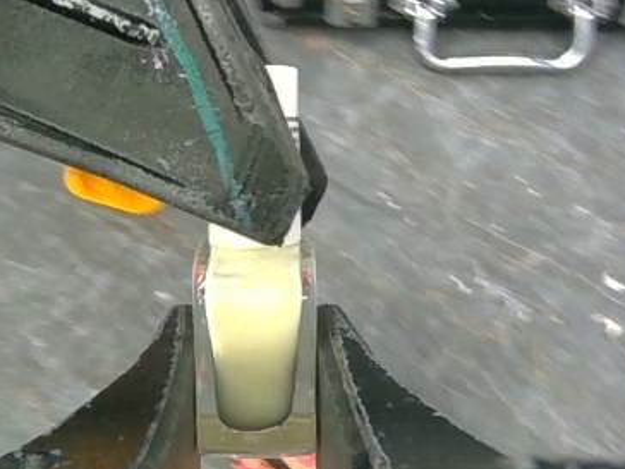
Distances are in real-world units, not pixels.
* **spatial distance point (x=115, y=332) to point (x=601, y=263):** 10 inches
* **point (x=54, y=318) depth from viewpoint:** 14 inches
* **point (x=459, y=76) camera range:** 18 inches
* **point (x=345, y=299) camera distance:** 15 inches
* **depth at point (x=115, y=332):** 14 inches
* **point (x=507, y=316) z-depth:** 15 inches
